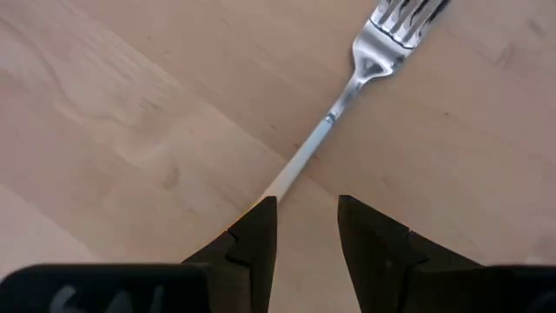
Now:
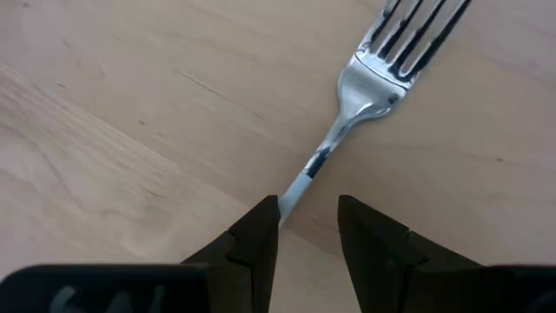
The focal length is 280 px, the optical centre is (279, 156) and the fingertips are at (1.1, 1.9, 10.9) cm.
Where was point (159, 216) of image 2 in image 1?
[158, 127]
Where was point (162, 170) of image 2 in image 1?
[163, 85]
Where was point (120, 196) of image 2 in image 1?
[118, 103]
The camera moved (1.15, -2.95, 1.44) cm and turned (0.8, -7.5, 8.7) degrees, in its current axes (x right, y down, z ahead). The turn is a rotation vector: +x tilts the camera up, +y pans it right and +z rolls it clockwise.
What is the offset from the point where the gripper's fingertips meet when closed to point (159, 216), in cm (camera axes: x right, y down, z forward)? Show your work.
Match in image 1: (158, 127)
Lens distortion: small
With the camera's turn undone = (158, 127) rotated by (-0.8, 7.5, -8.7) degrees = (197, 147)
Disparity in y = 147 − 216 = -69 px
Pixels from centre = 147 − 156 = -9 px
Depth = (focal length × move down − pixels from centre × move ahead) ÷ disparity = (280 × (-2.95) − (-9) × 1.44) ÷ (-69) = (-826 − (-12.96)) ÷ (-69) = -813.04 ÷ (-69) = 11.8 cm
Right of the camera = (x − centre x) × depth ÷ focal length = (159 − 279) × 11.8 ÷ 280 = -5.1 cm
Down from the camera = (y − centre y) × depth ÷ focal length = (216 − 156) × 11.8 ÷ 280 = 2.5 cm
From the fingertips = (right, down, depth) − fingertips = (-5.1, 2.5, 11.8) − (1.1, 1.9, 10.9) = (-6.2, 0.6, 0.9) cm
Would the fingertips close on that exact spot? no
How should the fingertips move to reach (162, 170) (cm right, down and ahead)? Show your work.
Match in image 1: (163, 85)
Lens distortion: small
With the camera's turn undone = (163, 85) rotated by (-0.8, 7.5, -8.7) degrees = (196, 107)
Disparity in y = 107 − 170 = -63 px
Pixels from centre = 107 − 156 = -49 px
Depth = (focal length × move down − pixels from centre × move ahead) ÷ disparity = (280 × (-2.95) − (-49) × 1.44) ÷ (-63) = (-826 − (-70.56)) ÷ (-63) = -755.44 ÷ (-63) = 12.0 cm
Right of the camera = (x − centre x) × depth ÷ focal length = (162 − 279) × 12.0 ÷ 280 = -5.0 cm
Down from the camera = (y − centre y) × depth ÷ focal length = (170 − 156) × 12.0 ÷ 280 = 0.6 cm
From the fingertips = (right, down, depth) − fingertips = (-5.0, 0.6, 12.0) − (1.1, 1.9, 10.9) = (-6.1, -1.3, 1.1) cm
Would the fingertips close on that exact spot? no
